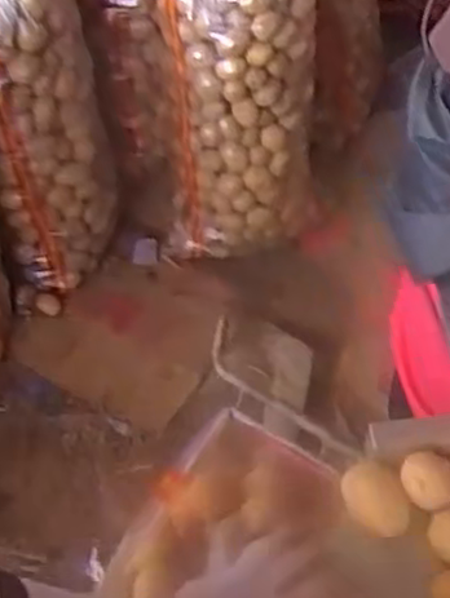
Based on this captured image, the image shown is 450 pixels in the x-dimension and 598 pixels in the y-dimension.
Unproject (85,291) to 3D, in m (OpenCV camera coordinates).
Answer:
(-0.259, -0.014, 1.670)

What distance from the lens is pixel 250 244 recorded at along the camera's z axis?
5.467ft

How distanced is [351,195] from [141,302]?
1.504 ft

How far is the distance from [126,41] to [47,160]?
258 mm

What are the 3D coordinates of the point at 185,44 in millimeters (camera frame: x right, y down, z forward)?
(-61, -398, 1391)

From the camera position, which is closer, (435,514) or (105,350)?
(435,514)

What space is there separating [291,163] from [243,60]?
228 millimetres

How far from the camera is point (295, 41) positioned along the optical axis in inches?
55.04

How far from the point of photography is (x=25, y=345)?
1.655 meters

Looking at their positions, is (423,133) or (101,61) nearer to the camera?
(423,133)

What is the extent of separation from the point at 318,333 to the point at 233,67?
542 mm

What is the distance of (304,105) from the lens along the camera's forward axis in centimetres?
147.8

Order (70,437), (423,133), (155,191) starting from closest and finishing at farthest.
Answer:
1. (423,133)
2. (70,437)
3. (155,191)

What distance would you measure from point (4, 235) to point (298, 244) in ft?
1.909

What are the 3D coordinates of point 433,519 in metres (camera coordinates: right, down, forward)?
(0.172, 0.182, 0.721)

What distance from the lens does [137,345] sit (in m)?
1.644

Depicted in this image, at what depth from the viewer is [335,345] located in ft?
5.524

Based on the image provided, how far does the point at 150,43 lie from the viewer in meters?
1.584

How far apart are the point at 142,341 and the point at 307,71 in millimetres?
569

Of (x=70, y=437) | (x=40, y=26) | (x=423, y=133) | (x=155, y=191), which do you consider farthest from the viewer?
(x=155, y=191)

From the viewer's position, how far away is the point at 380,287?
1.687m

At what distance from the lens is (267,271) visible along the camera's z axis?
1.729 meters
